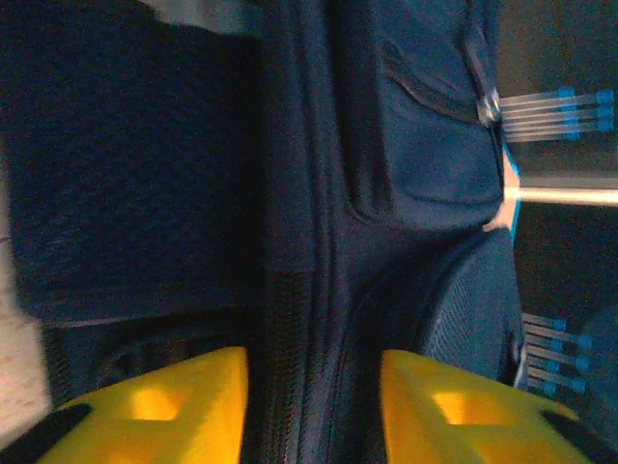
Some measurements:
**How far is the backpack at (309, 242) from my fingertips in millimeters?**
Approximately 33 millimetres

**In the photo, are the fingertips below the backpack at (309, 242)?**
Yes

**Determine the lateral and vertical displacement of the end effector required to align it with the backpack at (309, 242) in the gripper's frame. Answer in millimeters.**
Left by 1 millimetre, up by 33 millimetres

